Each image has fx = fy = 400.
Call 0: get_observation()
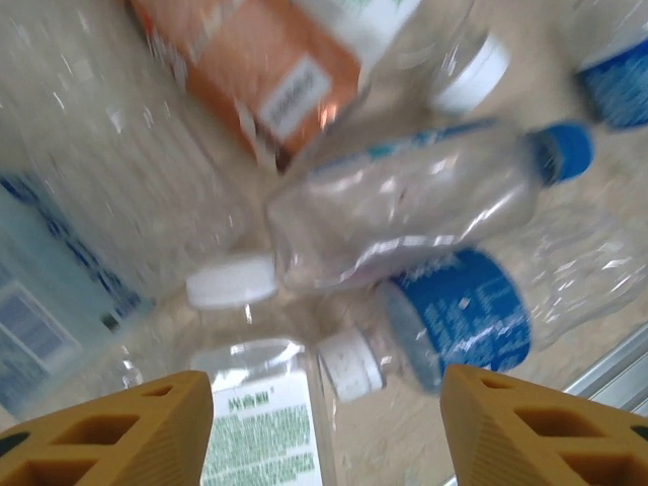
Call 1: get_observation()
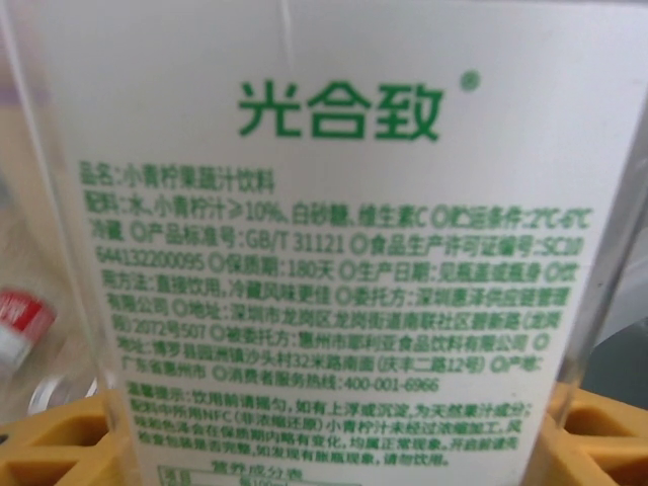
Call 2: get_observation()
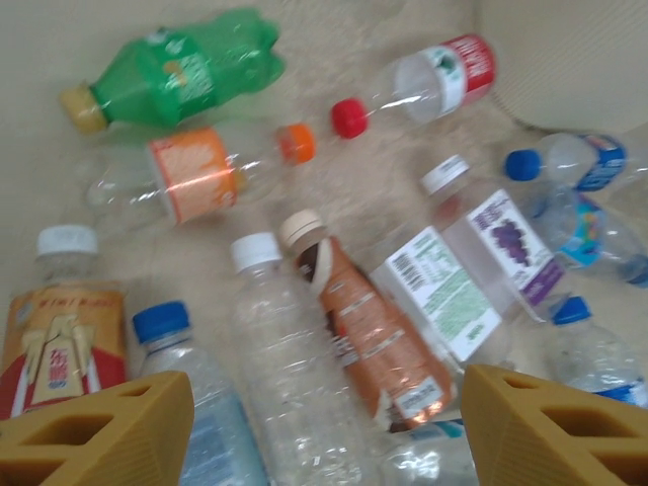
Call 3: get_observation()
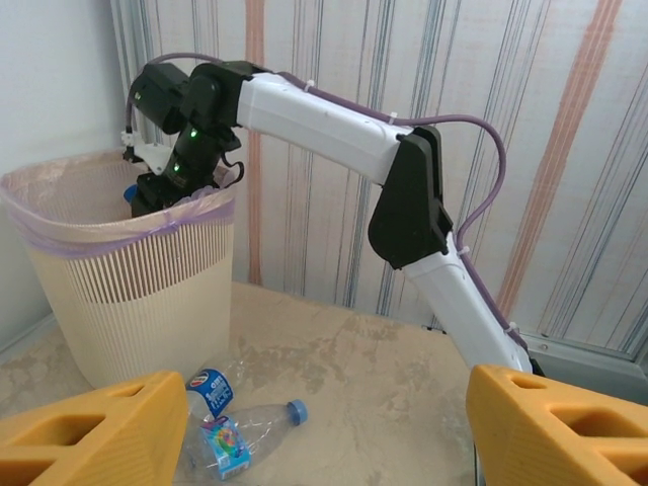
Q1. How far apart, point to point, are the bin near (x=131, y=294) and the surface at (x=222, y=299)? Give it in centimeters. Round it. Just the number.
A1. 15

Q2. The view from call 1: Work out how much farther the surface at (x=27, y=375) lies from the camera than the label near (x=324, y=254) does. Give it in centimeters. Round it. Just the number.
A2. 37

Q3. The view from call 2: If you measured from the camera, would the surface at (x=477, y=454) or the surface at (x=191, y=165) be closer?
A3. surface at (x=477, y=454)

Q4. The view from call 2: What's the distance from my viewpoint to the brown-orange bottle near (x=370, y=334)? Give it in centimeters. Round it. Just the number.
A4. 26

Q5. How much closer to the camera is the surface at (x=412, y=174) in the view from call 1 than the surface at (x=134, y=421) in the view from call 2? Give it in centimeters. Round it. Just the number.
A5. 2

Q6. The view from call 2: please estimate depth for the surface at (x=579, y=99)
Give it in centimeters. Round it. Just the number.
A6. 38

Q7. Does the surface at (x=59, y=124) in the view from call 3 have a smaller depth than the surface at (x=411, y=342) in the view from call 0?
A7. No.

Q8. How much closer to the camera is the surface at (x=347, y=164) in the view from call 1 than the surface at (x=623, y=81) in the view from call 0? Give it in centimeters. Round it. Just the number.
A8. 16

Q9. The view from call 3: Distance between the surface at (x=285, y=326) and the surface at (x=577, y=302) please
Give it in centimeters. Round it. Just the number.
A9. 53

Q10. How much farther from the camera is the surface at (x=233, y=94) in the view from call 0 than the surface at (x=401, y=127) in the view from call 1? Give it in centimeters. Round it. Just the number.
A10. 10

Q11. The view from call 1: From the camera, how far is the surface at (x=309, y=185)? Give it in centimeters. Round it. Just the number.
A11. 5

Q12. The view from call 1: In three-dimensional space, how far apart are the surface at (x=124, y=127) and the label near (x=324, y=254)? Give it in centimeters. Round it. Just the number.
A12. 3

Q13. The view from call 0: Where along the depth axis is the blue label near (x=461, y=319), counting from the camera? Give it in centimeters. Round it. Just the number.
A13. 17

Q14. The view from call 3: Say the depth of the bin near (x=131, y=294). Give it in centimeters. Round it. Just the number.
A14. 44

